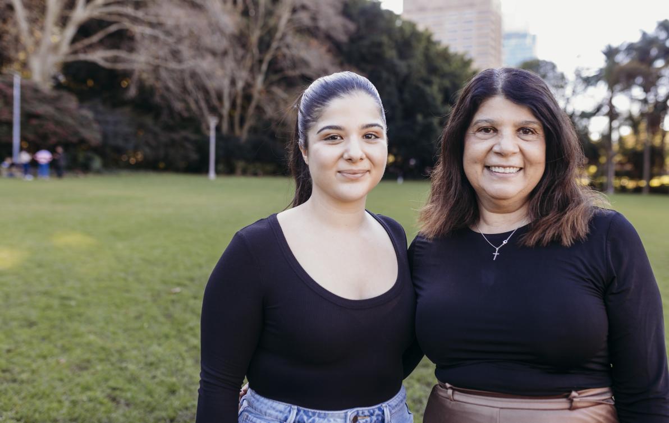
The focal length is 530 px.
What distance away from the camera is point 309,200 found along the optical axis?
186 cm

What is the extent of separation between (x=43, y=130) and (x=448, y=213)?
24.7 meters

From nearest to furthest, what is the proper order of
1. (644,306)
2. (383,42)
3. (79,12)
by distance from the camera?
(644,306), (79,12), (383,42)

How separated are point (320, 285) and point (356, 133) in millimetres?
512

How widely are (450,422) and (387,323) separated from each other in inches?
15.1

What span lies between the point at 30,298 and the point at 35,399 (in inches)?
86.4

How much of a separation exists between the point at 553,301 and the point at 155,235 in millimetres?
7884

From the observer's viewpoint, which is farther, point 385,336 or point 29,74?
point 29,74

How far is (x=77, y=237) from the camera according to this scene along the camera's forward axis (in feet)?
27.1

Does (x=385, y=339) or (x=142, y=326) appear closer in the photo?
(x=385, y=339)

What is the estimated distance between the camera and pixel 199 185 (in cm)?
2059

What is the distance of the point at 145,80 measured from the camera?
2467cm

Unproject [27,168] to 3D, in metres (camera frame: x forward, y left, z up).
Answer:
(20.67, 12.09, 1.69)

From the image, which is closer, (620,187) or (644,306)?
(644,306)

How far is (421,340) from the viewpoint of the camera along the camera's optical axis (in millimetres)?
1827

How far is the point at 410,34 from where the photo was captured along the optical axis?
34.1 m

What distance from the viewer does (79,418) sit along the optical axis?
10.3 ft

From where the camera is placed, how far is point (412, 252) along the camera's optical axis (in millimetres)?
2057

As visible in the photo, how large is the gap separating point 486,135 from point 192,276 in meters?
4.98

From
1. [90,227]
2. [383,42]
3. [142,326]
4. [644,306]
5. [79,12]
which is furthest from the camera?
[383,42]

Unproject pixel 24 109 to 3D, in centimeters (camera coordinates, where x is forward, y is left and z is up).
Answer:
(2228, 1315, 432)

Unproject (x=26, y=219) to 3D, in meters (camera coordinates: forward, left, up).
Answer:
(9.53, 5.59, -0.15)

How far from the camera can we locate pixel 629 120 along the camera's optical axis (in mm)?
34781
